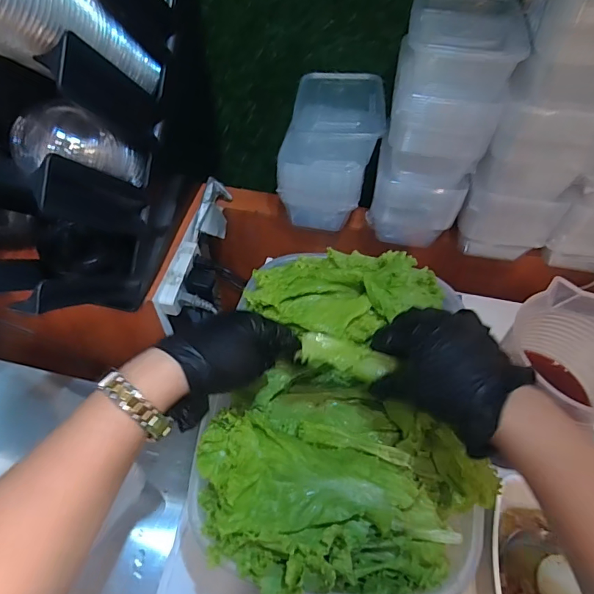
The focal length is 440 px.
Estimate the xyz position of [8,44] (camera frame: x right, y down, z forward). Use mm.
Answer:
(-240, -209, 361)

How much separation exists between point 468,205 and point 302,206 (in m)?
0.23

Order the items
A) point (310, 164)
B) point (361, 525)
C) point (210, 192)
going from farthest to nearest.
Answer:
point (210, 192) > point (310, 164) > point (361, 525)

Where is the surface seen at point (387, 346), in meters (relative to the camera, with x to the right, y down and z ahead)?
(0.074, 0.040, 0.362)

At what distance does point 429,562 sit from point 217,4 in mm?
699

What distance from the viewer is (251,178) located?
836 mm

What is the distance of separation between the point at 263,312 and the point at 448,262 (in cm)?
37.7

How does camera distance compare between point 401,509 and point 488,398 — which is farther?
point 401,509

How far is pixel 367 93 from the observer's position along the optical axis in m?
0.61

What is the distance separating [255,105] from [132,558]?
0.67m

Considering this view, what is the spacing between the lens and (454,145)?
1.756 feet

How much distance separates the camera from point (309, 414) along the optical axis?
44.2 centimetres

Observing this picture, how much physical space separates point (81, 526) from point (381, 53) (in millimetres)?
649

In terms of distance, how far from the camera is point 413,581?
0.35 meters

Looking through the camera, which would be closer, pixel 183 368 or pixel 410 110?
pixel 183 368

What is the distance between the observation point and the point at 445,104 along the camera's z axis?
0.50 meters

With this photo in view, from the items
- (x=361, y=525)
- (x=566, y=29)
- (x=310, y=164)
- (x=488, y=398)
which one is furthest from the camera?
(x=310, y=164)

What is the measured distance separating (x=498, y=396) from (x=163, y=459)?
1.506ft

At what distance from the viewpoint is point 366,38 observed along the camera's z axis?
0.61 meters

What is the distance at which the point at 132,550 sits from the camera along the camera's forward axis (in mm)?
526

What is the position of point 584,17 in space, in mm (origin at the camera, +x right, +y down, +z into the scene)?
(263, -257, 412)

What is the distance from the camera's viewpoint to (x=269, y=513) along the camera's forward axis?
34.1 cm

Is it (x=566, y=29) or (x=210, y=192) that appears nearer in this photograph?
(x=566, y=29)
